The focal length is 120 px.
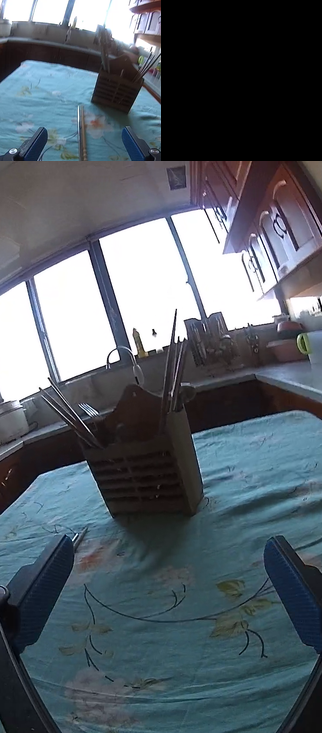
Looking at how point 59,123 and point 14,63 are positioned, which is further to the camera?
point 14,63

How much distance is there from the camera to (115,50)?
5.610 ft

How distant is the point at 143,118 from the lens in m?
0.361

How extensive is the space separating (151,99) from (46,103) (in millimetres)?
553

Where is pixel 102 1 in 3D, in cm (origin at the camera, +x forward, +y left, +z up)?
(171.2, -36.9, 144.9)

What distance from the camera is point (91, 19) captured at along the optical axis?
71.94 inches

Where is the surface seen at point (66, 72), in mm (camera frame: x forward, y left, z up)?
(592, 71, 42)

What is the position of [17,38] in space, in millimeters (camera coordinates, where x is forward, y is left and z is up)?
(1371, 864, 614)

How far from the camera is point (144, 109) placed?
1.397 feet

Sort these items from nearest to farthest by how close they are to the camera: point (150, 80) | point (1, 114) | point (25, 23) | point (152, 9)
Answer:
point (1, 114) < point (150, 80) < point (152, 9) < point (25, 23)

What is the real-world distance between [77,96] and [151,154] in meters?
0.345

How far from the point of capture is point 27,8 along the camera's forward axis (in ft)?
5.427

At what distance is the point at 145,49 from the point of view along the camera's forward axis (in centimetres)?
163.2

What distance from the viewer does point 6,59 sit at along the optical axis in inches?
49.97

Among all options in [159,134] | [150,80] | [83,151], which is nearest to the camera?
[83,151]

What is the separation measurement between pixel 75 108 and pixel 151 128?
271mm

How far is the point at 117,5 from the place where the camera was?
5.725 ft

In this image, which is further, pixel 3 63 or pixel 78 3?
pixel 78 3

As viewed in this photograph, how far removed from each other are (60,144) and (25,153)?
0.155 meters

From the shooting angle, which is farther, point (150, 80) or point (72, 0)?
point (72, 0)

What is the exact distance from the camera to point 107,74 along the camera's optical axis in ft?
1.132

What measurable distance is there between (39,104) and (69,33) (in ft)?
4.976

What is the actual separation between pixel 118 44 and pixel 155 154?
182.1 cm
